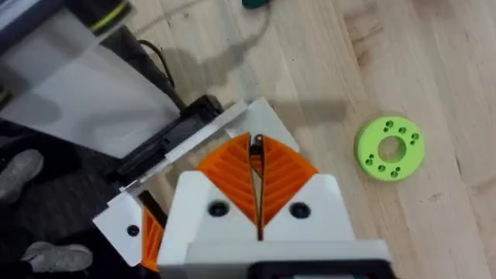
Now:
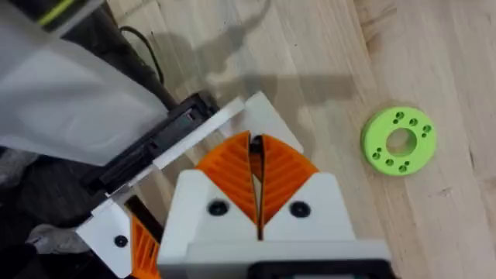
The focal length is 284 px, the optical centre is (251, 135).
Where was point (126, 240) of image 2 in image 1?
[138, 230]
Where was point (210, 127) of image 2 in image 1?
[217, 125]
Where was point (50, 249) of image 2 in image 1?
[46, 267]
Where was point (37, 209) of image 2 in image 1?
[34, 226]
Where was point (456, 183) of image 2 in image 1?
[445, 188]
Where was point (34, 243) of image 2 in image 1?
[30, 261]
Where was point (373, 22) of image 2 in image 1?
[363, 40]
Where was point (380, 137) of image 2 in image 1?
[372, 144]
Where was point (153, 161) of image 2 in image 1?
[166, 155]
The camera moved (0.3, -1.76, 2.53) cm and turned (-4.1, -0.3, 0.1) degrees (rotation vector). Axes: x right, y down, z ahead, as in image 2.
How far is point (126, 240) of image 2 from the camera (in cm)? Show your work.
In image 1: (138, 230)
Lens distortion: small
Without the rotation = (138, 230) rotated by (4.1, 0.3, -0.1) degrees = (142, 208)
Shift in y = 208 - 240 = -32 px
Pixels from centre = 208 - 135 = 73 px
Depth = (focal length * move down - pixels from centre * move ahead) / shift = (284 * (-1.76) - 73 * 2.53) / (-32) = (-499.84 - 184.69) / (-32) = -684.53 / (-32) = 21.4 cm
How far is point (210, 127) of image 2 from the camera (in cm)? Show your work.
In image 1: (217, 125)
Lens distortion: small
Without the rotation = (217, 125) rotated by (4.1, 0.3, -0.1) degrees = (218, 105)
Shift in y = 105 - 127 = -22 px
Pixels from centre = 105 - 135 = -30 px
Depth = (focal length * move down - pixels from centre * move ahead) / shift = (284 * (-1.76) - (-30) * 2.53) / (-22) = (-499.84 - (-75.9)) / (-22) = -423.94 / (-22) = 19.3 cm
